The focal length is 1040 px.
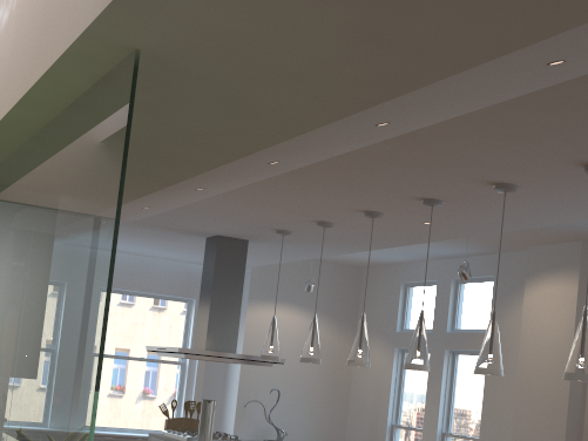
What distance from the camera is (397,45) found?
260 centimetres

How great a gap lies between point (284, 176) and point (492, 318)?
1419 mm

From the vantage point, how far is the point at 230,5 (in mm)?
2478

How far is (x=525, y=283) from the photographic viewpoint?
28.0 ft

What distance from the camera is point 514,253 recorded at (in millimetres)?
8963

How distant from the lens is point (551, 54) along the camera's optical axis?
8.94ft

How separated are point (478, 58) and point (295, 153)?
1.89m

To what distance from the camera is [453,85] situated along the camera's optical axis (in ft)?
9.87

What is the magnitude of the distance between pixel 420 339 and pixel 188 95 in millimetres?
2930

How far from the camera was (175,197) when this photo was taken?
6.09 metres

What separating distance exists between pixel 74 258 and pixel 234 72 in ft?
2.49

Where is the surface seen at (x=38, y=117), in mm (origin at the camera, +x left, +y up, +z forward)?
(915, 364, 3909)

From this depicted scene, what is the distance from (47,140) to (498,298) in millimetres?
5884

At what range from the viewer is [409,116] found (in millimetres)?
3754

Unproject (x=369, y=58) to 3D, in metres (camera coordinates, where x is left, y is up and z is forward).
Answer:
(-0.20, 0.42, 2.73)

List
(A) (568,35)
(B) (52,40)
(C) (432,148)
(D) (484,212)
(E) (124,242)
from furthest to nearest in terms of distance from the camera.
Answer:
(E) (124,242) → (D) (484,212) → (C) (432,148) → (B) (52,40) → (A) (568,35)

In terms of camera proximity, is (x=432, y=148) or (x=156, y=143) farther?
(x=432, y=148)

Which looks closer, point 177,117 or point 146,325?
point 177,117

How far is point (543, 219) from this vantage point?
6217 millimetres

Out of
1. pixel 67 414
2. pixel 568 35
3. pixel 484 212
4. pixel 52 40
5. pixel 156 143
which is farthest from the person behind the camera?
pixel 484 212

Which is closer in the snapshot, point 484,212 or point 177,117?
point 177,117

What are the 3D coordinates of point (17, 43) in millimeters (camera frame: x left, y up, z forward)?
(982, 625, 3908)

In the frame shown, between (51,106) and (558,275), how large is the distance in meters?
5.39
